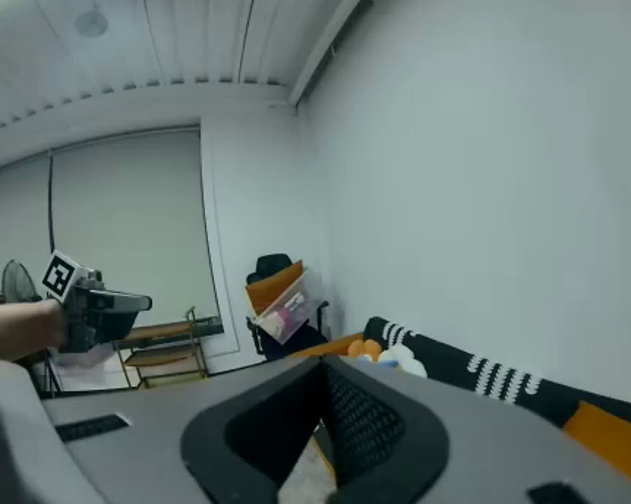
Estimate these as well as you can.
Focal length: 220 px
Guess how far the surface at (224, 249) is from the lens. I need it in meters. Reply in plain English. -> From the viewpoint of this photo, the surface at (224, 249) is 2.027 meters away.
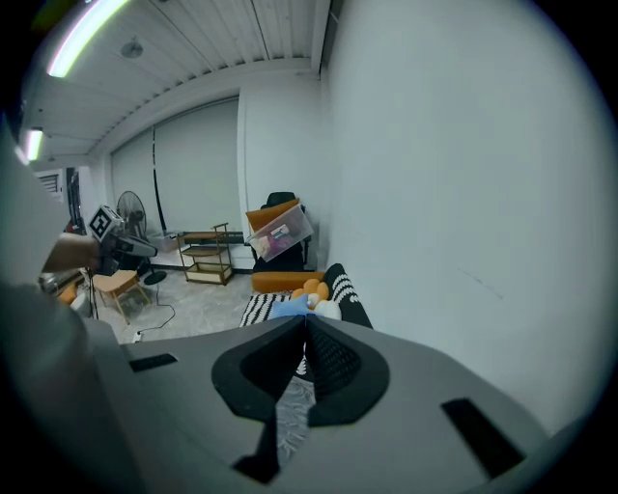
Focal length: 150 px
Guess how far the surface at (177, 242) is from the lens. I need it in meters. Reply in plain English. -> From the viewpoint of this photo, the surface at (177, 242) is 1.836 meters away.
